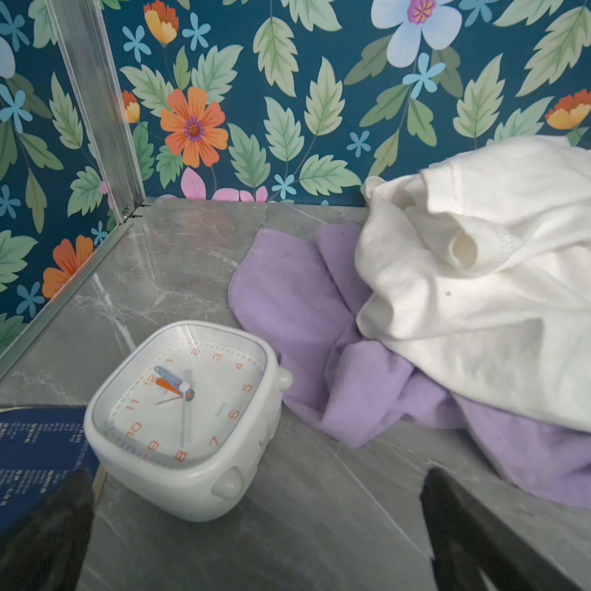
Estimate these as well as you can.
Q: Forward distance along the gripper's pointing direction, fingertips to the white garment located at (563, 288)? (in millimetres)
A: 87 mm
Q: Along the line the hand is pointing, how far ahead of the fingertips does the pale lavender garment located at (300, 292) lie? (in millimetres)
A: 205 mm
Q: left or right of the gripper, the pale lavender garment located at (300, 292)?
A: Right
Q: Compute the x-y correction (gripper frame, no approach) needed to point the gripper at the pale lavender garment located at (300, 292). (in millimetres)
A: Right: 38 mm, then down: 40 mm
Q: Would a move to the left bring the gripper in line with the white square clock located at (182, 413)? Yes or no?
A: Yes
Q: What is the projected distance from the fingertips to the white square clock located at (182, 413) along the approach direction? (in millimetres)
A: 69 mm
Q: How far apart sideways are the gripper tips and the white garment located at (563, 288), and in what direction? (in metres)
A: Right: 0.154 m
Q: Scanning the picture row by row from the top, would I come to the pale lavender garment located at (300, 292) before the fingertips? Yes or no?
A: Yes
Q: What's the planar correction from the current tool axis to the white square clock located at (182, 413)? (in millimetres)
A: Left: 40 mm, then down: 40 mm
